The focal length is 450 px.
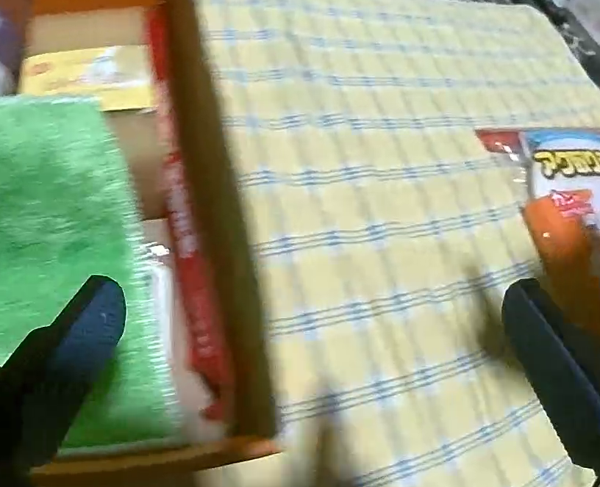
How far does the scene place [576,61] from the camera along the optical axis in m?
0.488

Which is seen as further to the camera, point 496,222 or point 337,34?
point 337,34

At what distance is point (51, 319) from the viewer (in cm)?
17.4

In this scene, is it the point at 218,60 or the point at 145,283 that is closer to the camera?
the point at 145,283

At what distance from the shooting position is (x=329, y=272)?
0.865 ft

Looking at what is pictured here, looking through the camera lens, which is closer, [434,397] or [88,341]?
[88,341]

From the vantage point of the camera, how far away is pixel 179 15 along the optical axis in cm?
23.5

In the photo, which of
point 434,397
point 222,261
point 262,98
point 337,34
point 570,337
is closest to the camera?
point 570,337

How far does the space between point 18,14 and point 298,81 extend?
0.691 ft

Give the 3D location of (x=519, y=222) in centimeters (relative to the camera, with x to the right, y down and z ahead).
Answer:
(17.1, -1.0, 32.6)

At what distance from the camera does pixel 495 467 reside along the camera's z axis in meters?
0.229

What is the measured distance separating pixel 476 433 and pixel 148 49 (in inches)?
11.40

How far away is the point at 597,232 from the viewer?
0.313 meters

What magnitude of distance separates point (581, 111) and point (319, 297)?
402mm

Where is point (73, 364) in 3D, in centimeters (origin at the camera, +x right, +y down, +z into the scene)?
(-4.6, 2.7, 8.4)

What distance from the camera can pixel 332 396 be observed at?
0.758 feet

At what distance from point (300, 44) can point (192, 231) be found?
22.0cm

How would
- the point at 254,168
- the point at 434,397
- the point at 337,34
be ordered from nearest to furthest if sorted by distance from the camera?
the point at 434,397 < the point at 254,168 < the point at 337,34

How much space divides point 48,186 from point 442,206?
9.95 inches

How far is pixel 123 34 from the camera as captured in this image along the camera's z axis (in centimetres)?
22.7

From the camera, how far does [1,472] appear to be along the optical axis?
55 mm

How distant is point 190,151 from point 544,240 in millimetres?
262

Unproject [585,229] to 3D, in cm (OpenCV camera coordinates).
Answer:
(22.6, -0.1, 31.0)
